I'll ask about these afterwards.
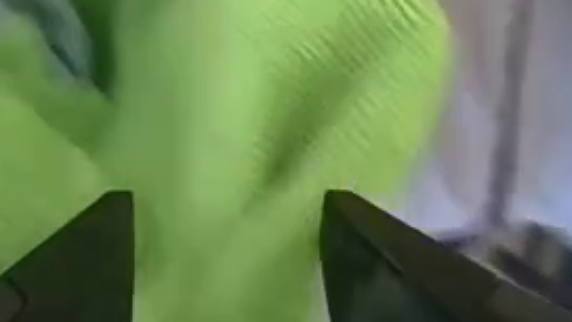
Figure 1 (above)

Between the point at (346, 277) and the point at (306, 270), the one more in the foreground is the point at (346, 277).
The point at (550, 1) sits 51.1 centimeters from the camera.
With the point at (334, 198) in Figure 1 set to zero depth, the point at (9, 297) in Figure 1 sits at -3.9 centimeters.
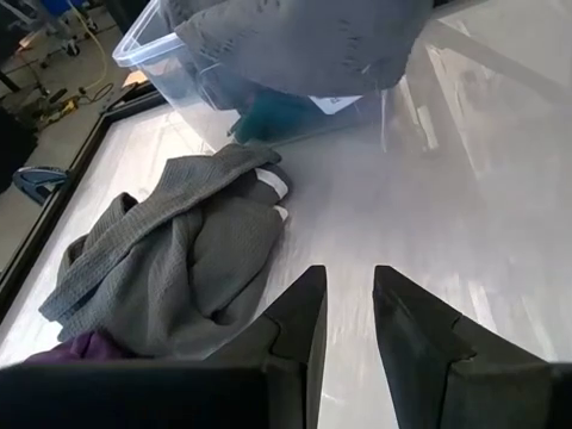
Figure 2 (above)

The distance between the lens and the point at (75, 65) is 436.6 centimeters.
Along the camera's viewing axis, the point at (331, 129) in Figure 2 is 40.8 centimeters out.
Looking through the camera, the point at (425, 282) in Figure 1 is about 7.9 centimeters away.
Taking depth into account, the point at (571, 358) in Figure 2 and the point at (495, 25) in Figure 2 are 36.4 centimeters apart.
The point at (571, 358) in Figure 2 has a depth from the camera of 19.6 centimeters.
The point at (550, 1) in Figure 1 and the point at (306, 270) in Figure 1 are 43.3 centimeters apart.
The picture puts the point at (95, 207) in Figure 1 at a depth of 9.5 centimeters.
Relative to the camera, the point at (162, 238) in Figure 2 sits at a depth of 32.0 centimeters.
